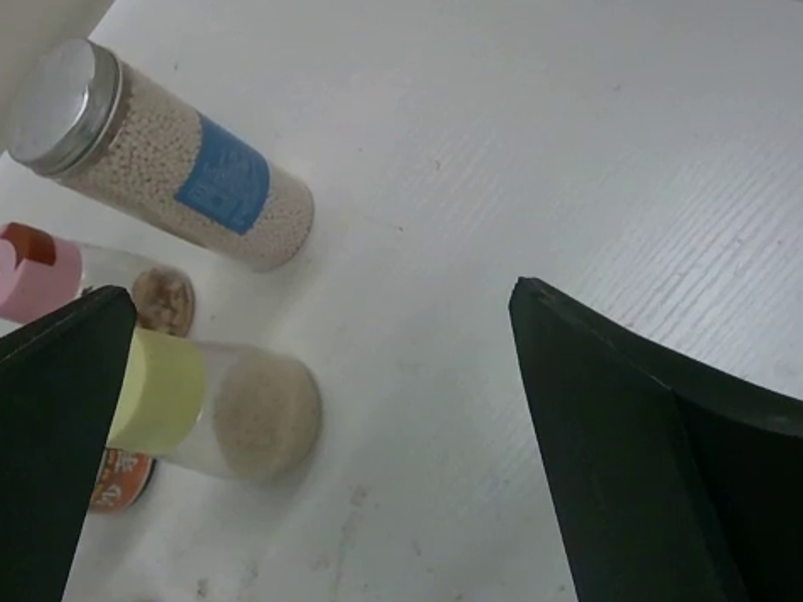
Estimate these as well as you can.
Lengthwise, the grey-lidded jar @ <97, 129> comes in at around 15.6 centimeters.
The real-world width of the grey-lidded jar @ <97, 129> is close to 5.4 centimeters.
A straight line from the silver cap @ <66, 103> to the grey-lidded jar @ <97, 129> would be 1.6 centimeters long.
